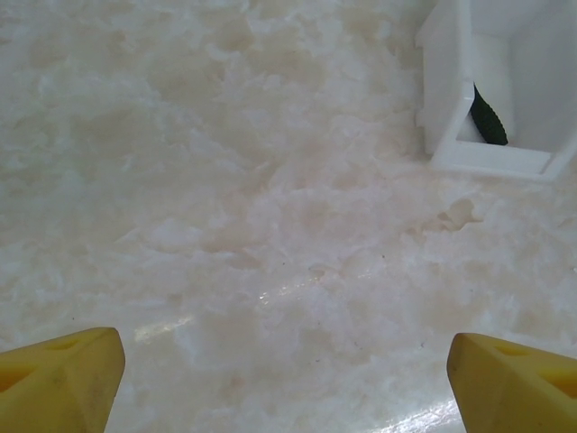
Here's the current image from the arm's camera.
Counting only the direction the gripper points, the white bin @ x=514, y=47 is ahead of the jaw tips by 35.6 cm.
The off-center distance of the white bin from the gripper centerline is 24.8 cm to the right.
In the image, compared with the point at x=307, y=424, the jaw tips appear higher.
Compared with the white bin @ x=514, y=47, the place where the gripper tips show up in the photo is lower.
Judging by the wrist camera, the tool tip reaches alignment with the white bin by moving up.
